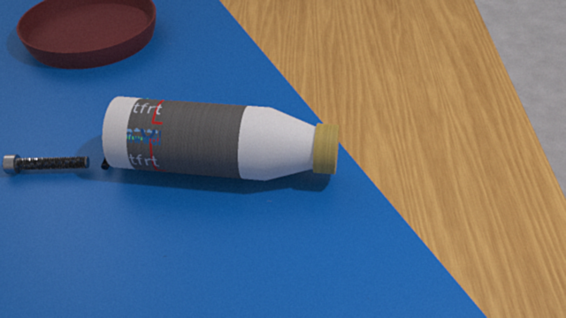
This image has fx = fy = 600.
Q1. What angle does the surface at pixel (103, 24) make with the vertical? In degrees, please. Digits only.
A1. 90

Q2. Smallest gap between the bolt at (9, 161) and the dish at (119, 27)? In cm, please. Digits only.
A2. 10.9

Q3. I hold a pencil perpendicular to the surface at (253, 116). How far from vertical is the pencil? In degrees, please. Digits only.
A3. 4

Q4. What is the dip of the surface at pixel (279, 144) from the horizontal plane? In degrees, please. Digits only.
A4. 51

